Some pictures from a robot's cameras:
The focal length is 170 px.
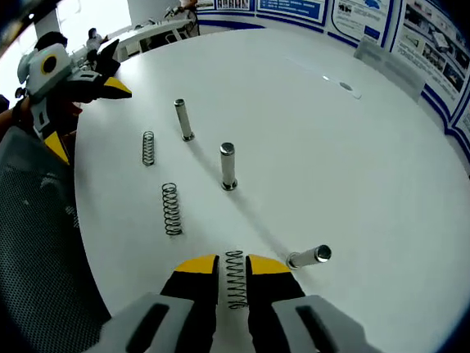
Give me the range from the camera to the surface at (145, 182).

Along the camera's viewing axis, the surface at (145, 182) is 182 millimetres out.

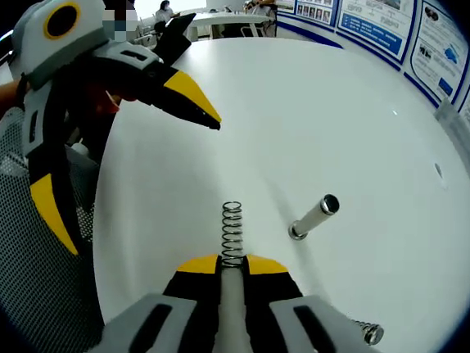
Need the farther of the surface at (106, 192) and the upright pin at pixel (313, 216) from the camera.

Ranking the surface at (106, 192) and the upright pin at pixel (313, 216) by depth, the farther comes out as the surface at (106, 192).

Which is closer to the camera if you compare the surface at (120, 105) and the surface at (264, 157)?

In this photo, of the surface at (120, 105) and the surface at (264, 157), the one closer to the camera is the surface at (264, 157).

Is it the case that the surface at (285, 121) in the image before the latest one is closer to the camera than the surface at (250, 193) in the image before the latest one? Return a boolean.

false

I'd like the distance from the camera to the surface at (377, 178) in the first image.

The camera sees the surface at (377, 178) in the first image at a depth of 186 millimetres.

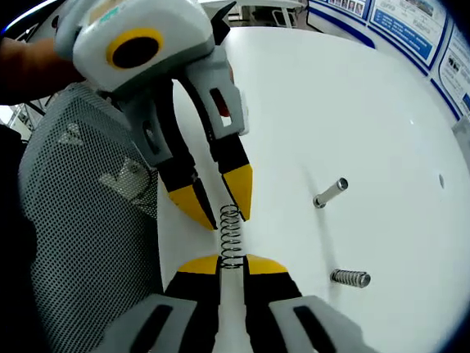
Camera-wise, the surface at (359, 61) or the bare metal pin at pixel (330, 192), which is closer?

In the comparison between the surface at (359, 61) and the bare metal pin at pixel (330, 192), the closer to the camera is the bare metal pin at pixel (330, 192).

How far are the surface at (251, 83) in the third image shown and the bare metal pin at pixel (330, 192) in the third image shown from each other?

The estimated distance from the bare metal pin at pixel (330, 192) in the third image shown to the surface at (251, 83) in the third image shown is 233 millimetres.

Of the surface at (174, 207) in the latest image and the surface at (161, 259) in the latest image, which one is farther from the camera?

Given the surface at (161, 259) in the latest image and the surface at (174, 207) in the latest image, the farther one from the lens is the surface at (174, 207) in the latest image.

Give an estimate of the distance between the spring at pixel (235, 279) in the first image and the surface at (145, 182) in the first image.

The Euclidean distance from the spring at pixel (235, 279) in the first image to the surface at (145, 182) in the first image measures 142 millimetres.

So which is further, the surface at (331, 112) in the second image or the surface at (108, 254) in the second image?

Between the surface at (108, 254) in the second image and the surface at (331, 112) in the second image, the one that lies farther from the camera is the surface at (331, 112) in the second image.

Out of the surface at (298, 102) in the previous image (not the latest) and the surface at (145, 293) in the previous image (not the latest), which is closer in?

Between the surface at (298, 102) in the previous image (not the latest) and the surface at (145, 293) in the previous image (not the latest), the lens is nearest to the surface at (145, 293) in the previous image (not the latest).

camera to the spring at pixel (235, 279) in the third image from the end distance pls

From where the picture was taken, the spring at pixel (235, 279) in the third image from the end is about 130 millimetres away.

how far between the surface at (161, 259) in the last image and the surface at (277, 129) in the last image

Going straight from the surface at (161, 259) in the last image to the surface at (277, 129) in the last image covers 223 millimetres.

